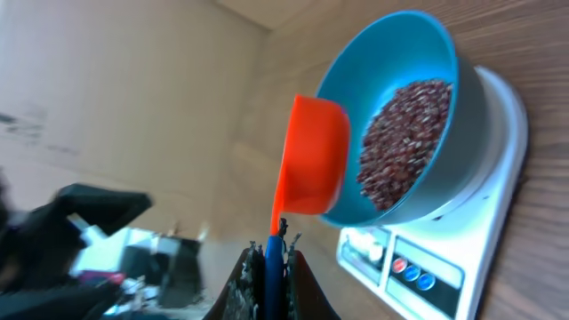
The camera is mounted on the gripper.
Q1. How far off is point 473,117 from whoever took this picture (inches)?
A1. 6.5 in

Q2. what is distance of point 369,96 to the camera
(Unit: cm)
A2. 29.8 cm

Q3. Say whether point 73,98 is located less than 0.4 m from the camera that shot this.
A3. nope

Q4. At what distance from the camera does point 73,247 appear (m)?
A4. 0.276 m

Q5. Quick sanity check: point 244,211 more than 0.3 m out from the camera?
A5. yep

